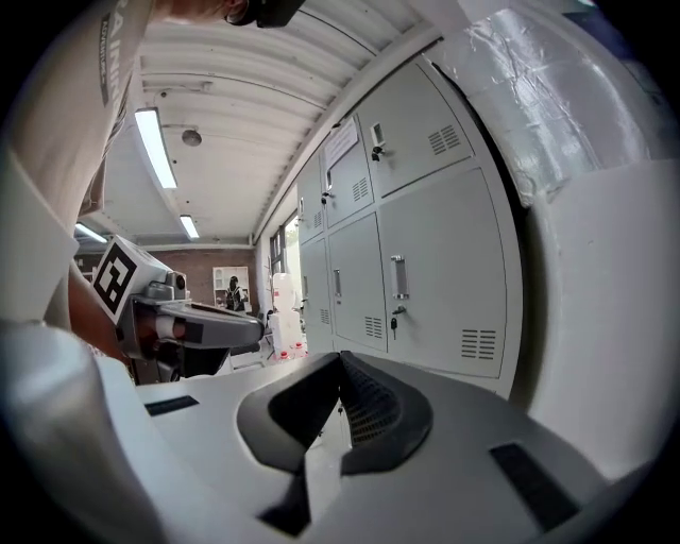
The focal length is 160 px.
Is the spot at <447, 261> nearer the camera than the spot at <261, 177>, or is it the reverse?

spot at <447, 261>

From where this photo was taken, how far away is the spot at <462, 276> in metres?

0.27

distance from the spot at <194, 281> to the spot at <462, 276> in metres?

4.97

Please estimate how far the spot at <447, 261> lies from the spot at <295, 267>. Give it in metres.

2.87

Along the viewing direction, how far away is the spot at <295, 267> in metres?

2.96

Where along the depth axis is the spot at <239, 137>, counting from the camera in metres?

1.36

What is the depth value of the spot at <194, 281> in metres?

3.27

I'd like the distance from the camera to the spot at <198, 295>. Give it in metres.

3.26

